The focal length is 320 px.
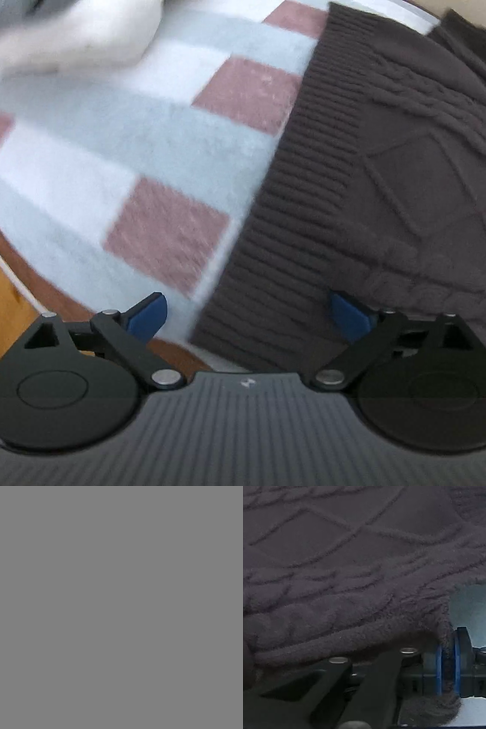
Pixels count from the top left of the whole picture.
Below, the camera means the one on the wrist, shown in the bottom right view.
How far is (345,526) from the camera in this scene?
0.831 ft

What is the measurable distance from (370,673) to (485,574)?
4.54 inches

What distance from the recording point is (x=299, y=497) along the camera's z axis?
0.914 feet

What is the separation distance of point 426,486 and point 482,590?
10.1 centimetres

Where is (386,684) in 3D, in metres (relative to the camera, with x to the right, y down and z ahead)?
(0.005, 0.020, 0.082)

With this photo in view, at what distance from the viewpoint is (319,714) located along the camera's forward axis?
7.4cm

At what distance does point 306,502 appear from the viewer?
0.899 feet

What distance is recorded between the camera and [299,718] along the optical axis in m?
0.067

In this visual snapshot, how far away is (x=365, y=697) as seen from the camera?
75 millimetres

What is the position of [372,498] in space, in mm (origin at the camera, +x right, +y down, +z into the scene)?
(5, -92, 261)

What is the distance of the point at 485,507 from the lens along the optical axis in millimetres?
236

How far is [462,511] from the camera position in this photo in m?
0.236

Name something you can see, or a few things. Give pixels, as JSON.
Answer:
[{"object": "dark brown cable-knit sweater", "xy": [290, 523]}]
